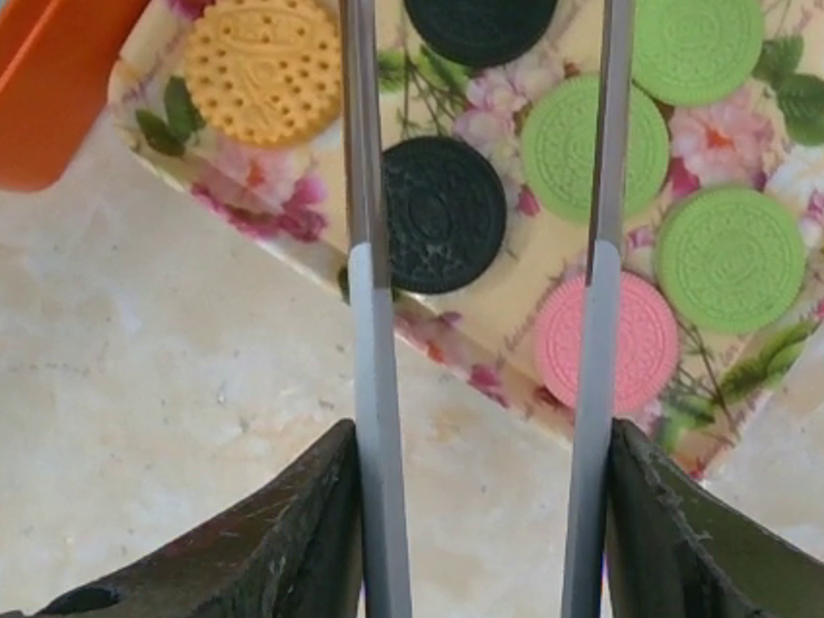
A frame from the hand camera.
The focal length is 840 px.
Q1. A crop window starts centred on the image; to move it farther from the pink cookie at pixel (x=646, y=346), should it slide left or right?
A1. left

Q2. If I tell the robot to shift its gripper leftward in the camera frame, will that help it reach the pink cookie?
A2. no

